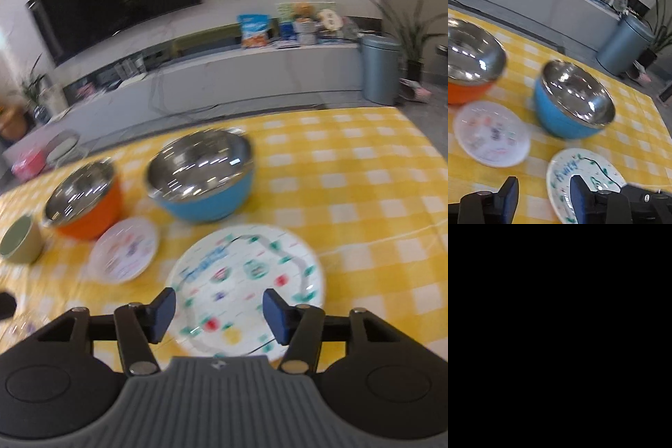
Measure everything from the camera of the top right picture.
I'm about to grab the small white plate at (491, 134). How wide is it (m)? 0.10 m
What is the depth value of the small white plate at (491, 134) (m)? 0.31 m
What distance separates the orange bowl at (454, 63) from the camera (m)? 0.30 m
